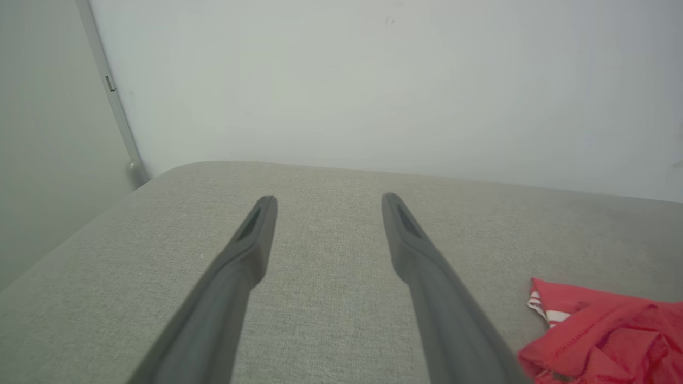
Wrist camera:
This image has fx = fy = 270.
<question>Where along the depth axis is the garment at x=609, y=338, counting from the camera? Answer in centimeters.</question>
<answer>Roughly 17.7 cm.</answer>
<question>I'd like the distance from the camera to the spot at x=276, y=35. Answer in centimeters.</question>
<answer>Roughly 54.7 cm.</answer>
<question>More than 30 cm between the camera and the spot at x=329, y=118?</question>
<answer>Yep.</answer>
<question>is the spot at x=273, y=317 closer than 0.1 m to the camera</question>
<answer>Nope.</answer>
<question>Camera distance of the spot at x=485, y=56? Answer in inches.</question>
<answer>Roughly 20.8 in.</answer>
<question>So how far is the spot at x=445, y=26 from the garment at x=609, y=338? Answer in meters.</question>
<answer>Roughly 0.545 m.</answer>
